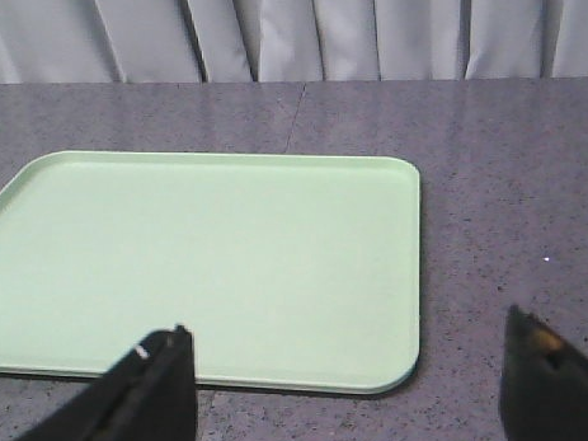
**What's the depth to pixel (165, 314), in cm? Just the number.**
45.1

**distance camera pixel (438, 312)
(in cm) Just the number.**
43.5

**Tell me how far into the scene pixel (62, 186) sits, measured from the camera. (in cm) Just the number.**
60.3

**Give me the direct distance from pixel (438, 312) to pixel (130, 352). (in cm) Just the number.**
35.7

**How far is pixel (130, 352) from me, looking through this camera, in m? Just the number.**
0.104

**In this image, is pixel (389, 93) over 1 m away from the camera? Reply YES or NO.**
NO

